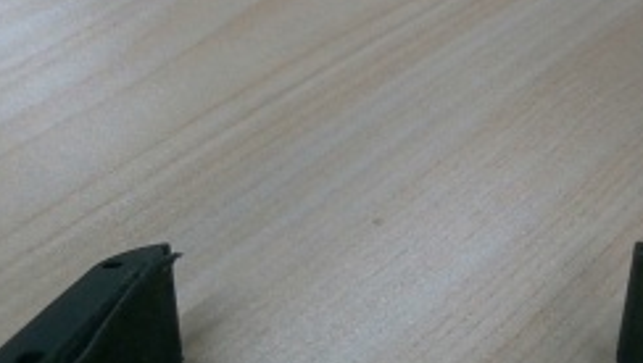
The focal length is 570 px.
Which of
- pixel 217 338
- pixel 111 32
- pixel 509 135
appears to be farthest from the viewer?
pixel 111 32

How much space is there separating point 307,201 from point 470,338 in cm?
4.3

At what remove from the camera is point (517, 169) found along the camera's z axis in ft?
0.40

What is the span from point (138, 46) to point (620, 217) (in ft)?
0.39

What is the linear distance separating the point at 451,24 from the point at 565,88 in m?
0.03

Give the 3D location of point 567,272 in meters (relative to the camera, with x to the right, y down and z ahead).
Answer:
(0.048, 0.018, 0.108)

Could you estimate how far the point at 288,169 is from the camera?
12.5 cm

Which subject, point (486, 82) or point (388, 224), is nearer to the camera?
point (388, 224)

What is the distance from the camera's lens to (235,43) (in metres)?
0.15

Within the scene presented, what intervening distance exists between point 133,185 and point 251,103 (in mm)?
32

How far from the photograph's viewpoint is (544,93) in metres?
0.13

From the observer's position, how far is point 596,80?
136mm

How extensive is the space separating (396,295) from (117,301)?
0.181ft

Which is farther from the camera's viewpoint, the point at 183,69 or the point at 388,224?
the point at 183,69

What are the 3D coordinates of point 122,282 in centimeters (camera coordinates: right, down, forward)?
(-2.4, 1.3, 7.1)

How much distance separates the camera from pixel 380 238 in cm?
11.4

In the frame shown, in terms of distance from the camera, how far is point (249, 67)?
142 mm

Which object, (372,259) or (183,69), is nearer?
(372,259)

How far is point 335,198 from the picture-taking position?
0.12 m

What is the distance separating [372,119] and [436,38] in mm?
31

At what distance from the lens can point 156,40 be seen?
0.488ft

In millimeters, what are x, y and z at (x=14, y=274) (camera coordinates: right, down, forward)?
(-59, 18, 113)

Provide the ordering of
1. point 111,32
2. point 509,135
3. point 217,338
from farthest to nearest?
point 111,32 → point 509,135 → point 217,338
